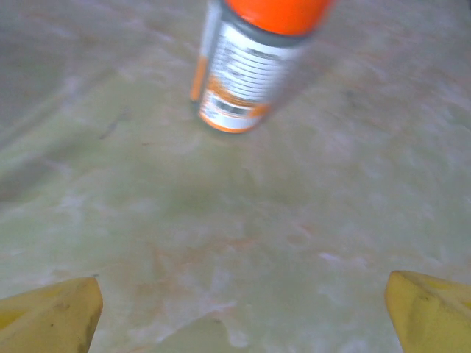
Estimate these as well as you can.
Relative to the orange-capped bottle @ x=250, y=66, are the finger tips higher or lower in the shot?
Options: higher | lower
lower

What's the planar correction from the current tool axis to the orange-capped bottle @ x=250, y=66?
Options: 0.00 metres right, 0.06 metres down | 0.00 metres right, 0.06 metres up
0.00 metres right, 0.06 metres up

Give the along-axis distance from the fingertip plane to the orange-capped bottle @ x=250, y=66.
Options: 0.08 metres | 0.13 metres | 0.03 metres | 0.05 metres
0.08 metres

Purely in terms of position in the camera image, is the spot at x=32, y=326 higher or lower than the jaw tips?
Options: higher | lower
lower

